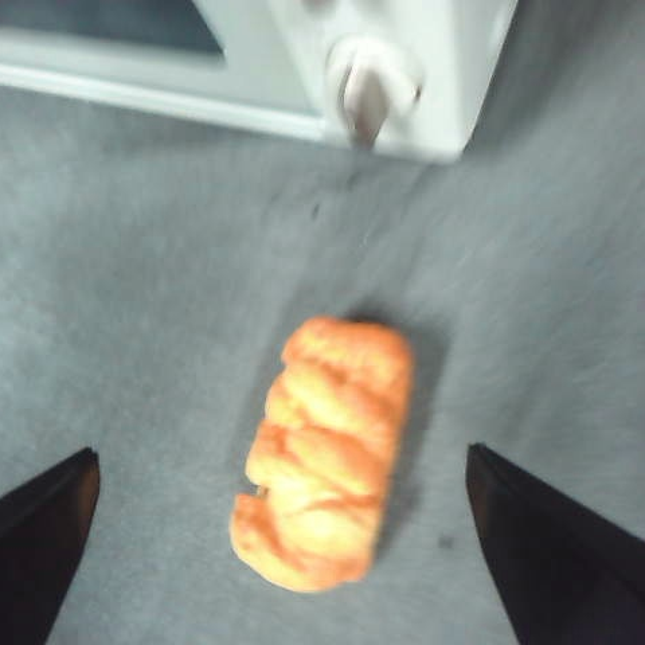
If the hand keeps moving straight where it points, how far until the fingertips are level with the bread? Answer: 3.7 inches
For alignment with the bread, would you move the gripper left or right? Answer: right
